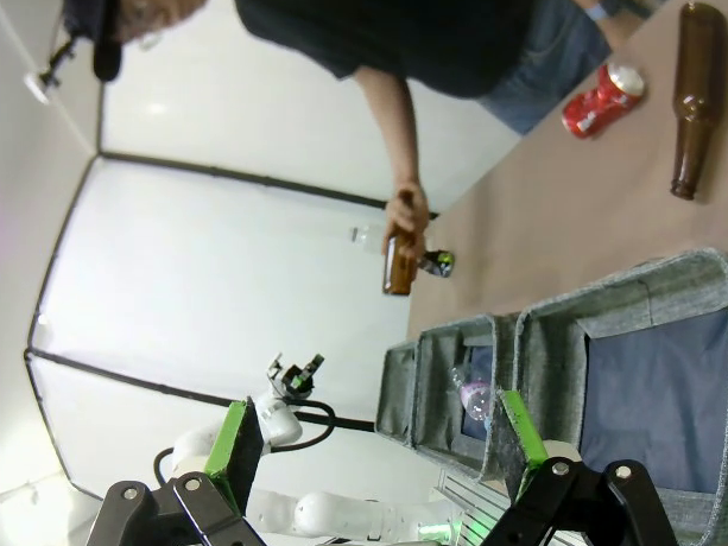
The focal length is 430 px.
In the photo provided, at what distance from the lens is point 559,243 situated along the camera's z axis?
56.5 cm

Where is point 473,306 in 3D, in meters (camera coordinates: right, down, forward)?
(0.214, 0.066, 0.824)

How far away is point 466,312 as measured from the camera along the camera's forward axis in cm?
85.3

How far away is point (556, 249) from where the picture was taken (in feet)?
1.872

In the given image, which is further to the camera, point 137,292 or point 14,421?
point 14,421

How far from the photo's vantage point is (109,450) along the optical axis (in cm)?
151.2

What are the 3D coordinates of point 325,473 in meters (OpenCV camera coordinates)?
(-0.142, 0.745, 1.488)

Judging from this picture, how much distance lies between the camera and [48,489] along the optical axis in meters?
1.879

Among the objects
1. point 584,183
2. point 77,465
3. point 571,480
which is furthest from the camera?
point 77,465

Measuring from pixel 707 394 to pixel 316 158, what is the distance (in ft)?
5.028

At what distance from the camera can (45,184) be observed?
1.716 metres

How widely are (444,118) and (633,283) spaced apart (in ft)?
4.160

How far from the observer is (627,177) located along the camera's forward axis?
434 mm

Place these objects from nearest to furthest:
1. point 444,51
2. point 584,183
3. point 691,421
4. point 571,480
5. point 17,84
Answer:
1. point 571,480
2. point 691,421
3. point 584,183
4. point 444,51
5. point 17,84

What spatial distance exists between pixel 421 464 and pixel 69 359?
4.667 feet

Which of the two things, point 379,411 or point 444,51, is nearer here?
point 444,51

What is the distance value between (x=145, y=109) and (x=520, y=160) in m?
1.440

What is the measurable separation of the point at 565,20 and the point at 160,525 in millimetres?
780

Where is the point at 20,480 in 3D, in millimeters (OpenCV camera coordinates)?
(-1981, 1179, 1697)

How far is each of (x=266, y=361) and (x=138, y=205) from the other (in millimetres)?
825

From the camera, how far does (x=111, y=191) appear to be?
62.20 inches

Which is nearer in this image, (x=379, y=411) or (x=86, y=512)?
(x=379, y=411)

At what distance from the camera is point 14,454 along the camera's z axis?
1.649m
